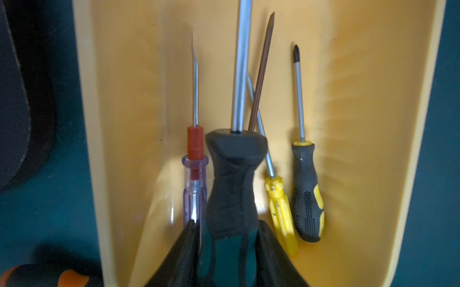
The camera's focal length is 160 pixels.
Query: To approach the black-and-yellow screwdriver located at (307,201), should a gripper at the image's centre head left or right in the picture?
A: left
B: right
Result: B
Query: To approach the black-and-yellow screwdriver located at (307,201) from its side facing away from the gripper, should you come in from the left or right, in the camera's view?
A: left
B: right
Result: B
